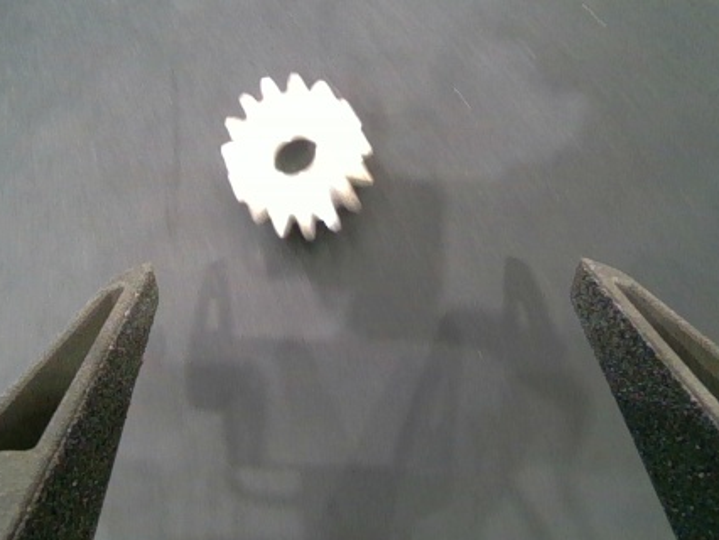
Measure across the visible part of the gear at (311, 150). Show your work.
Physical span ≈ 4.2 cm
Edge pixels: (228, 177), (364, 134)
Span in pixels = √((364 - 228)² + (177 - 134)²) = 143 px
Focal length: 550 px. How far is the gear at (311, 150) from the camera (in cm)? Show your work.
Distance from the camera = focal length · physical span / span in pixels = 550 · 4.2 / 143 = 16.2 cm
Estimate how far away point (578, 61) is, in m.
0.168
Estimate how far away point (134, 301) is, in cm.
10.9
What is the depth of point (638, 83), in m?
0.167
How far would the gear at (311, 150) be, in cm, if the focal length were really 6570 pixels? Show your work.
Distance from the camera = focal length · physical span / span in pixels = 6570 · 4.2 / 143 = 193.0 cm
